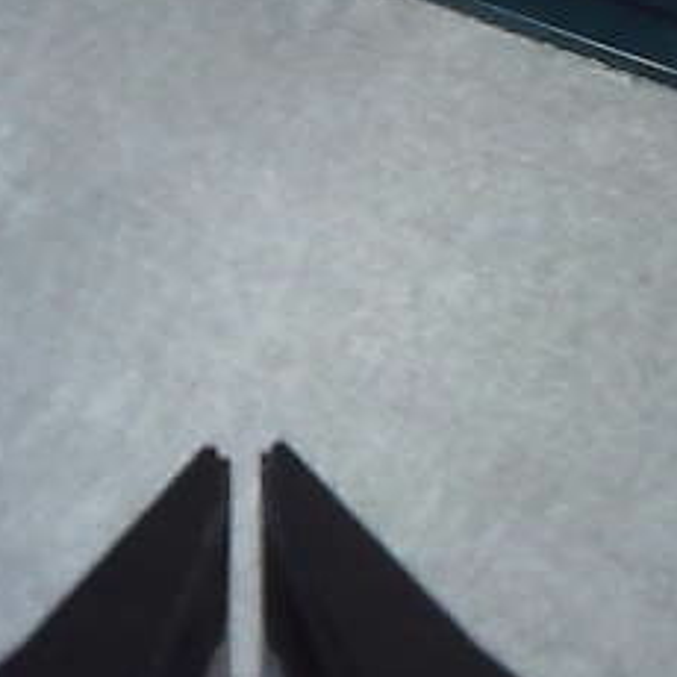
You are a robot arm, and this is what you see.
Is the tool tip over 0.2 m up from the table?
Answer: No
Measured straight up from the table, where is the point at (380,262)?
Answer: ~0.000 m
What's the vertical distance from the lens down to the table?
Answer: ~0.267 m
